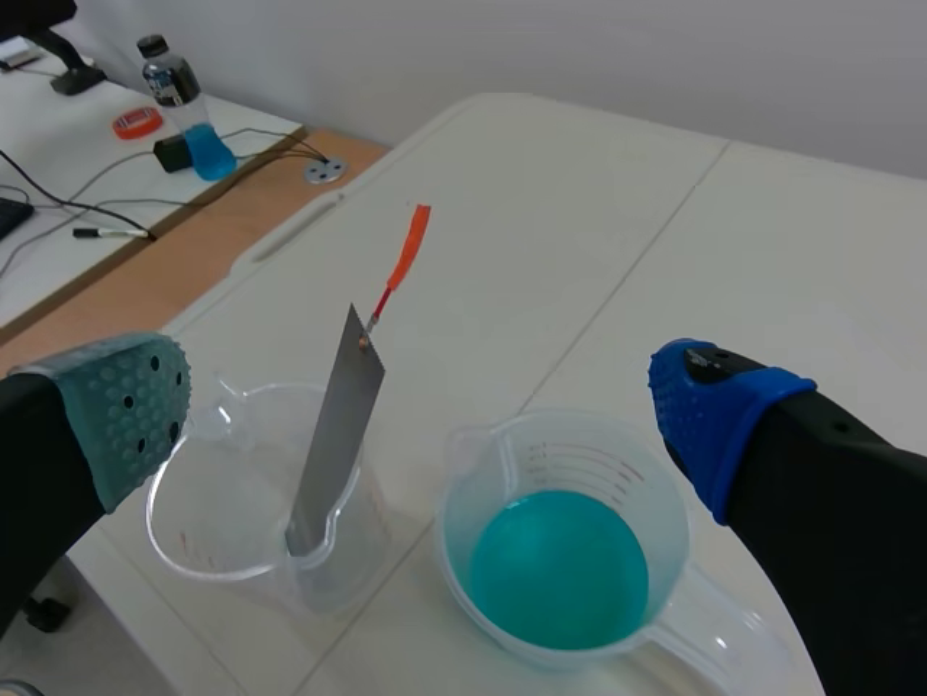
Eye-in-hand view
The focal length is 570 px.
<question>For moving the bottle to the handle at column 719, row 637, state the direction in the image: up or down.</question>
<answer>down</answer>
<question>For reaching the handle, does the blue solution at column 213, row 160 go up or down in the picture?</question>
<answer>down</answer>
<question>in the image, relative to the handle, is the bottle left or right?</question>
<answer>left</answer>
